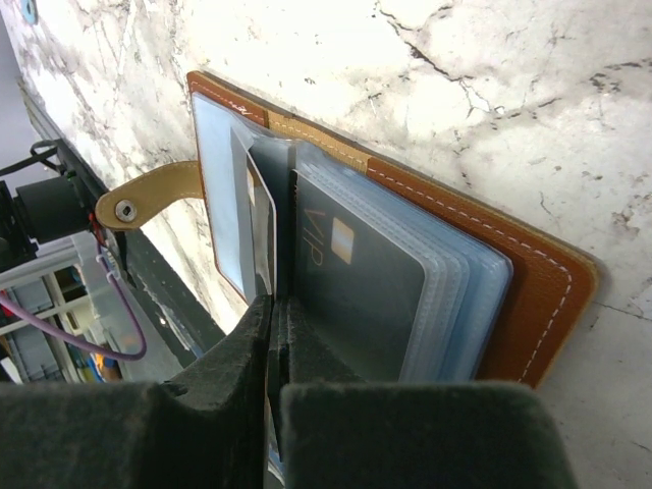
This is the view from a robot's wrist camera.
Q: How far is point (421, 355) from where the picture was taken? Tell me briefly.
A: 10.5 cm, roughly.
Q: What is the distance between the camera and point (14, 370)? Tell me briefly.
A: The camera is 221.9 cm from point (14, 370).
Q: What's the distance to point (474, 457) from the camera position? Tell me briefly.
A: Maybe 3.1 cm.
